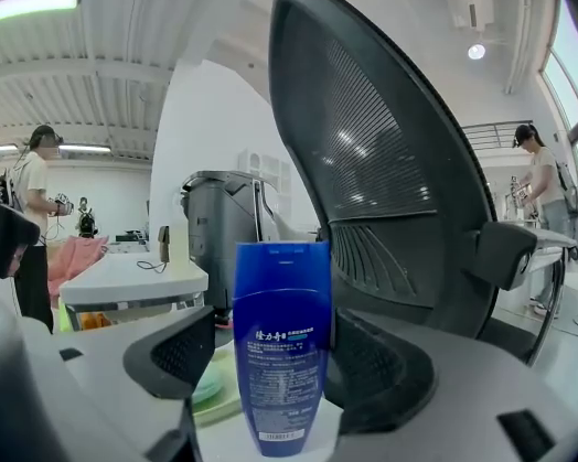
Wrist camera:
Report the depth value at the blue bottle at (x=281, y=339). approximately 6.6 centimetres
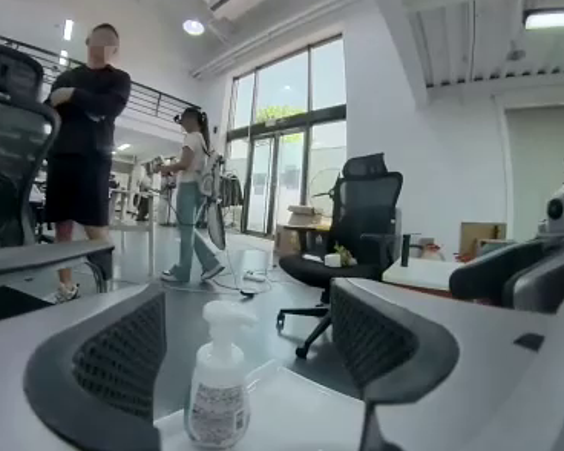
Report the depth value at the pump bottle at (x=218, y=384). approximately 19.7 centimetres
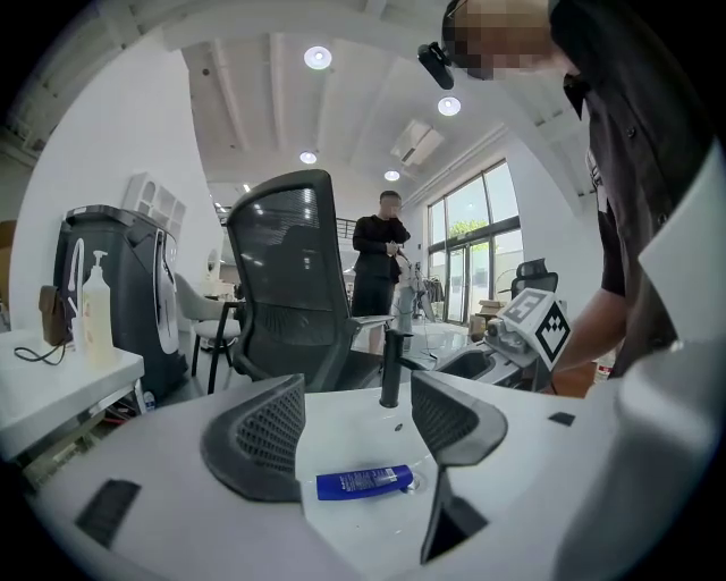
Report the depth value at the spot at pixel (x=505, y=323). approximately 18.7 centimetres
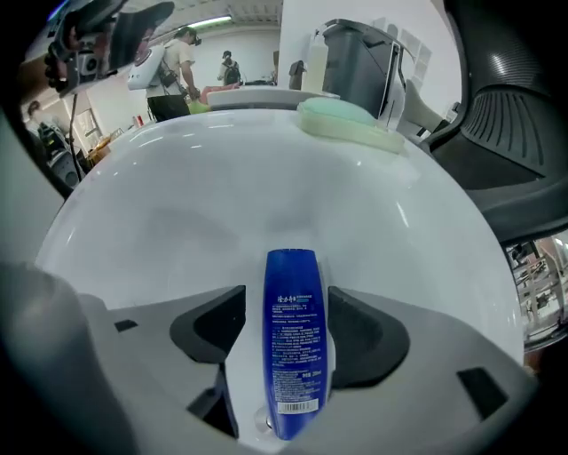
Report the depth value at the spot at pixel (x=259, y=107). approximately 39.2 centimetres
